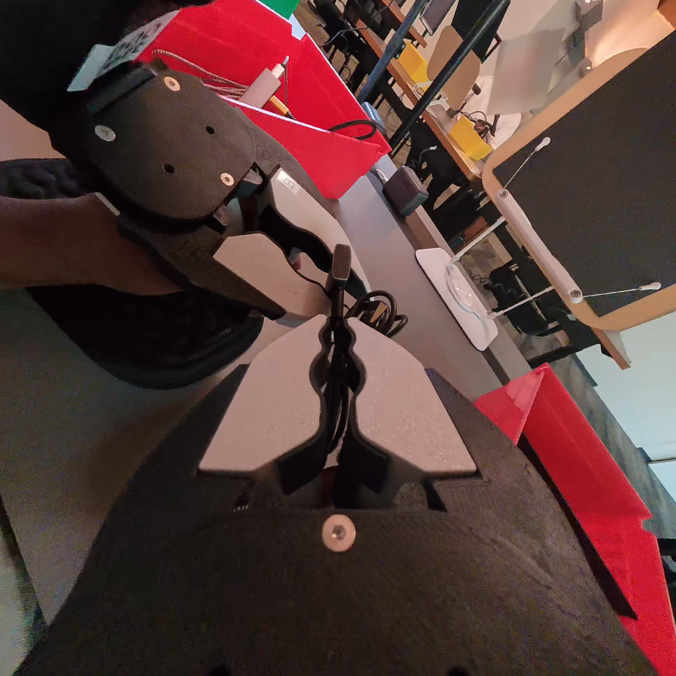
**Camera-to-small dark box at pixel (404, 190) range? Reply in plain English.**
56.2cm, roughly.

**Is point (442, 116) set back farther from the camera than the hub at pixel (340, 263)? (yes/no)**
yes

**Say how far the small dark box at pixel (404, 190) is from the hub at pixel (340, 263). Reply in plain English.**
Approximately 50.5cm.

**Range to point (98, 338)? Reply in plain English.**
The depth is 16.9cm.

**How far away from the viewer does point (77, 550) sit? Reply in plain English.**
Depth: 13.6cm.

